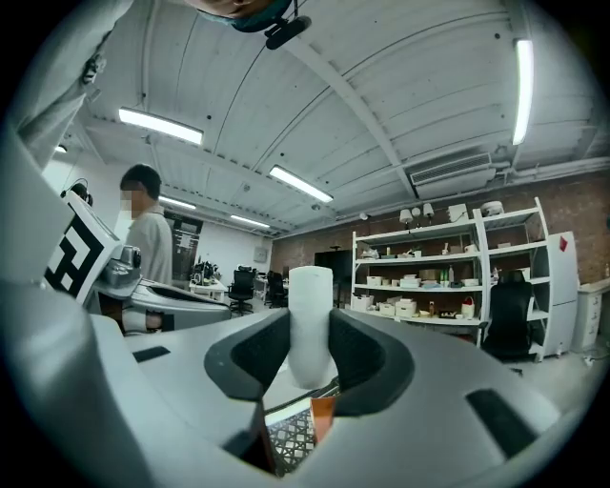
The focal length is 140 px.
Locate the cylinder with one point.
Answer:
[310,324]

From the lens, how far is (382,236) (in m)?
2.210

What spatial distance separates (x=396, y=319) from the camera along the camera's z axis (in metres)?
1.624

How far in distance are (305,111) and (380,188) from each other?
2003 millimetres

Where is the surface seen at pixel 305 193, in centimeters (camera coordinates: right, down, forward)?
(-10.4, -99.4, 309.5)

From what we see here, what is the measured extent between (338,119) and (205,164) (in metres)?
2.103

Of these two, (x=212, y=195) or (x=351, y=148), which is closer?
(x=351, y=148)

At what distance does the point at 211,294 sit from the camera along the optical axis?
11.931 ft

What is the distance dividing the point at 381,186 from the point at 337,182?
865mm

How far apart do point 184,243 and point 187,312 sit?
20.045ft

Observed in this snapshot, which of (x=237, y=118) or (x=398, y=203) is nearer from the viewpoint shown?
(x=237, y=118)

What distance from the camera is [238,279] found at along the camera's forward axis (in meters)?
3.436

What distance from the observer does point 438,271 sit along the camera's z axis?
166.0cm

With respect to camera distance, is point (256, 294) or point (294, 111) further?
point (256, 294)

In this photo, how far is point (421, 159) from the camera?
4.958 ft

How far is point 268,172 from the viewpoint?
245.4 centimetres

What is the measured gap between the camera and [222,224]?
4909mm

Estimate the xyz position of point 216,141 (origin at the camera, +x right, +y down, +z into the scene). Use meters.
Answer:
(-1.397, -1.458, 1.685)
